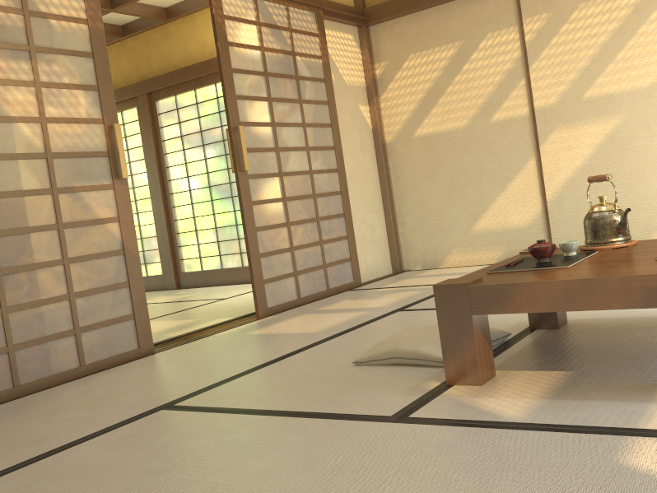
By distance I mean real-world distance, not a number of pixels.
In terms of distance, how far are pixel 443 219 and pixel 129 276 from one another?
319 cm

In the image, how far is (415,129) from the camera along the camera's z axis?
6428 mm

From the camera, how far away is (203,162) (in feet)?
25.8

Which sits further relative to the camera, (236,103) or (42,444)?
(236,103)

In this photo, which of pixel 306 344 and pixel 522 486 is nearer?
pixel 522 486

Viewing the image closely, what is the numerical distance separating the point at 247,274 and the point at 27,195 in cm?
420

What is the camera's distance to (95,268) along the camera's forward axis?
12.6ft

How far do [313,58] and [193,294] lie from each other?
2.81 m

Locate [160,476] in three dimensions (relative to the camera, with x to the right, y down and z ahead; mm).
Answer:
(-461, 631, 2005)

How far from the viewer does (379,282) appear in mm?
5936

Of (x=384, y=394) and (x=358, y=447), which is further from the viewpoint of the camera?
(x=384, y=394)

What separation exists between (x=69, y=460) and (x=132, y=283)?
1828 millimetres

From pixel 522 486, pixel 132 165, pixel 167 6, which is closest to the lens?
pixel 522 486

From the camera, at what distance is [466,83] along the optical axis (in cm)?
611

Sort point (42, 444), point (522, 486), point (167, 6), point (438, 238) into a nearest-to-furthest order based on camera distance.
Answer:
point (522, 486), point (42, 444), point (438, 238), point (167, 6)

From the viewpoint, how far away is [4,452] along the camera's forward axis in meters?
2.48

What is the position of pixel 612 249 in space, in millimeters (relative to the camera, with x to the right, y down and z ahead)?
(1109, 13, 2856)

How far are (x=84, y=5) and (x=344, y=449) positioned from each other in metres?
3.01

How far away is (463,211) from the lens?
6274 millimetres

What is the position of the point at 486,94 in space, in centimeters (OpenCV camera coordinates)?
(130, -126, 603)

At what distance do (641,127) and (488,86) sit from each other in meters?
1.25

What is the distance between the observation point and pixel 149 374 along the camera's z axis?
349 cm

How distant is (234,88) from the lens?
4881mm
